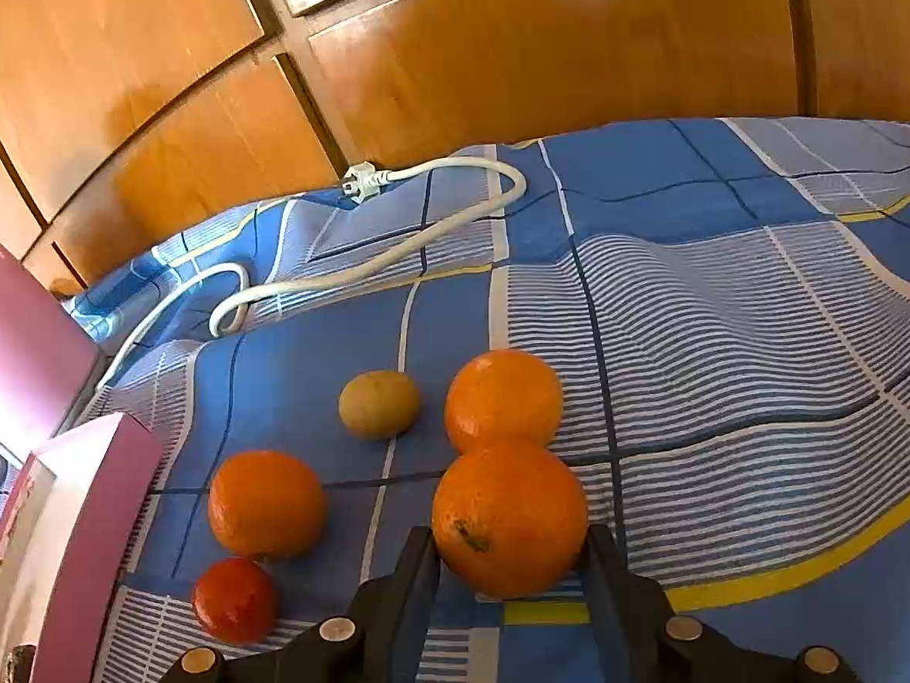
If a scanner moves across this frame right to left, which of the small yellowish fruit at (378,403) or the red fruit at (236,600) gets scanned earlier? The small yellowish fruit.
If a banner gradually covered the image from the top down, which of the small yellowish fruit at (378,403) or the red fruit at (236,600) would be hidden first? The small yellowish fruit.
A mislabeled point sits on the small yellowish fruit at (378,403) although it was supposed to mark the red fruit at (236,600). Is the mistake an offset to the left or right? Right.
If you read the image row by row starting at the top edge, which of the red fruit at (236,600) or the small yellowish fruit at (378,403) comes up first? The small yellowish fruit.
